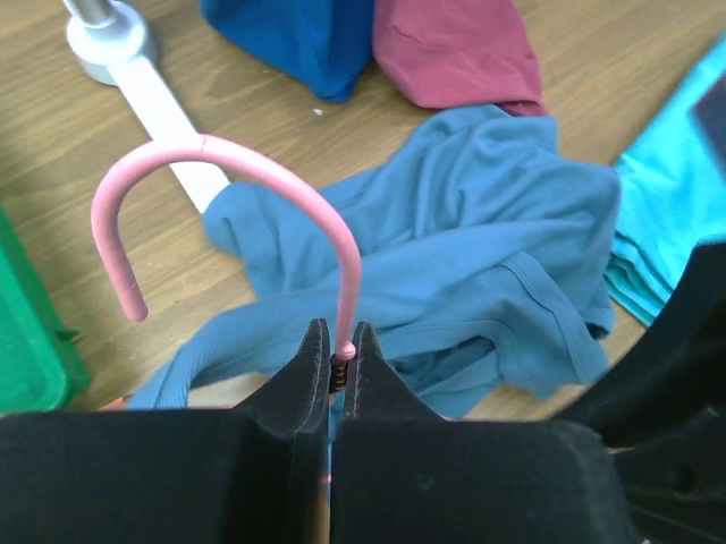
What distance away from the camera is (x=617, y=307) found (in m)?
0.368

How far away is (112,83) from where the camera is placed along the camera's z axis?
349mm

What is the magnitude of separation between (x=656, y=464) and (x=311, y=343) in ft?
0.366

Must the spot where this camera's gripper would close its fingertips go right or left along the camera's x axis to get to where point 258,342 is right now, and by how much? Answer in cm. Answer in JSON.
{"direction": "left", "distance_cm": 5.7}

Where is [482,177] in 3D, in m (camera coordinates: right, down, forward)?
(0.090, -0.078, 0.343)

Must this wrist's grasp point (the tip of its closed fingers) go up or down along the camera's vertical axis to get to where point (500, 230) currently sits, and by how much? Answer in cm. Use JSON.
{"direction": "up", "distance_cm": 5.3}

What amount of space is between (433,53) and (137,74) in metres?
0.236

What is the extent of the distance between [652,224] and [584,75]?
158mm

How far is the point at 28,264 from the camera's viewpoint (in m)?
0.316

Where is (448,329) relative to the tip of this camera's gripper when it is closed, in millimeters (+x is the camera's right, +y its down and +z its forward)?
(62, 16, 152)

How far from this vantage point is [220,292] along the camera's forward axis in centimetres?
33.5

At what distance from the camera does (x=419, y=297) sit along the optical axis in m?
0.308

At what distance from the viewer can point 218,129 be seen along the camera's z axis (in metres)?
0.360

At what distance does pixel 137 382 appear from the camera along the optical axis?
1.039 ft

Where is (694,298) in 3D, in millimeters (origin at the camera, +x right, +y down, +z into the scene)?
(99, 6, 132)

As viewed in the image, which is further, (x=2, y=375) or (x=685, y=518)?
(x=2, y=375)

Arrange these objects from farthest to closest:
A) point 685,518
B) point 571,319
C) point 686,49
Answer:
point 686,49, point 571,319, point 685,518

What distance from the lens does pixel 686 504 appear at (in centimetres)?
14.3

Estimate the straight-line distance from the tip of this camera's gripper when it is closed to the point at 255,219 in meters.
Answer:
0.193

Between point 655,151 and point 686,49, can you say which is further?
point 686,49

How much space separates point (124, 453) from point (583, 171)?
0.357 m

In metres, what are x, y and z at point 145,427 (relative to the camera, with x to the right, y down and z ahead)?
(-0.017, 0.011, 0.033)

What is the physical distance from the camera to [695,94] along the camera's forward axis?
39.2 cm

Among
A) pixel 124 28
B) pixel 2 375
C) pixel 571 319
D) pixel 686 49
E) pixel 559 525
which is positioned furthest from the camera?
pixel 686 49

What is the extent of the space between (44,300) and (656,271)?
0.453 m

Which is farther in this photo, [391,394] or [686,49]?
[686,49]

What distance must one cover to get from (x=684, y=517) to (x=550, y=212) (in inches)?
8.81
